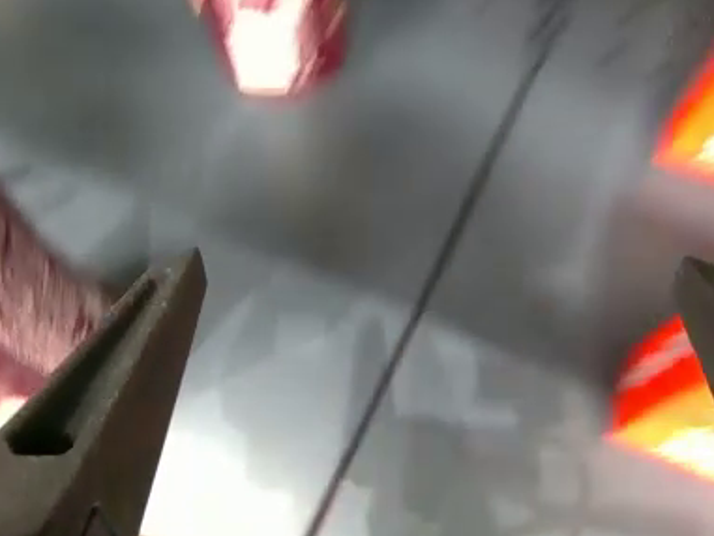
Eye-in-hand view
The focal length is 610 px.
Q1. In this picture, how far from the camera is the point at x=608, y=197? I need it in cm. Reply in plain English.
A1. Looking through the camera, the point at x=608, y=197 is about 29.7 cm away.

Q2. Determine the distance from the point at x=42, y=139 to the point at x=458, y=270. I need it in cm. Reply in plain English.
A2. The point at x=458, y=270 lies at a distance from the point at x=42, y=139 of about 22.7 cm.

Q3. Does the point at x=458, y=270 or the point at x=448, y=535 sit farther from the camera? Reply in plain English.
A3. Of the point at x=458, y=270 and the point at x=448, y=535, the one sitting further away is the point at x=458, y=270.

Q4. At what distance from the camera does the point at x=302, y=167 appear? I need it in cm. Reply in plain English.
A4. The camera sees the point at x=302, y=167 at a depth of 31.5 cm.

Q5. How far back from the lens is the point at x=42, y=139? I need it in cm. Reply in plain English.
A5. The camera's distance to the point at x=42, y=139 comes out to 33.5 cm.

Q6. Which object lies further away from the lens, the point at x=559, y=25 or the point at x=119, y=506? Reply in plain English.
A6. Of the point at x=559, y=25 and the point at x=119, y=506, the camera is farther from the point at x=559, y=25.

